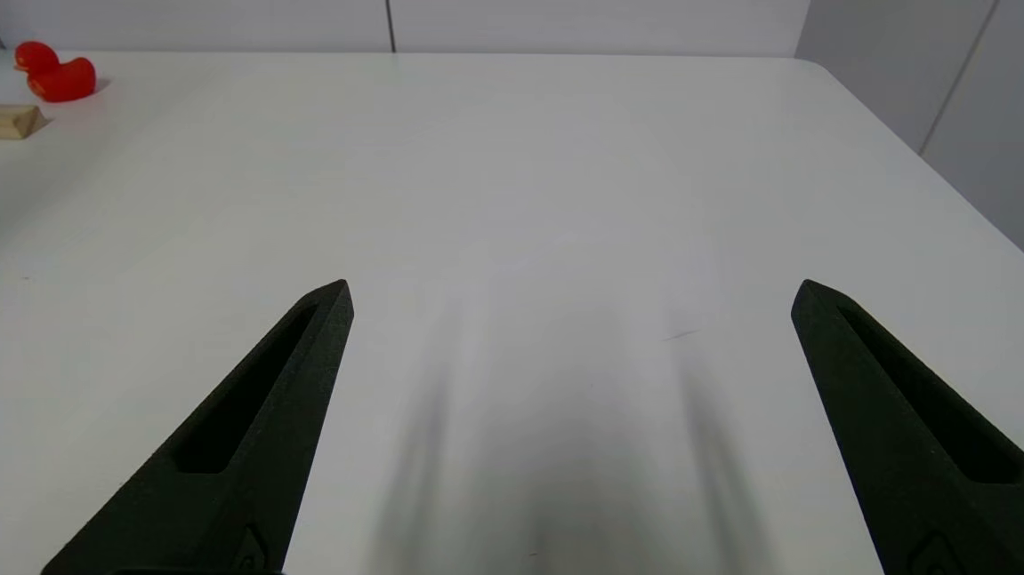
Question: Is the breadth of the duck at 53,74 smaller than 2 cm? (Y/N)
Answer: N

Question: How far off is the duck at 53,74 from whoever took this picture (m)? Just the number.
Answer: 0.445

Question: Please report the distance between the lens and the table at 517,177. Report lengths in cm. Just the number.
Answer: 38.9

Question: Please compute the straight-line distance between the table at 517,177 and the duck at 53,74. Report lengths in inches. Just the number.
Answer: 14.9

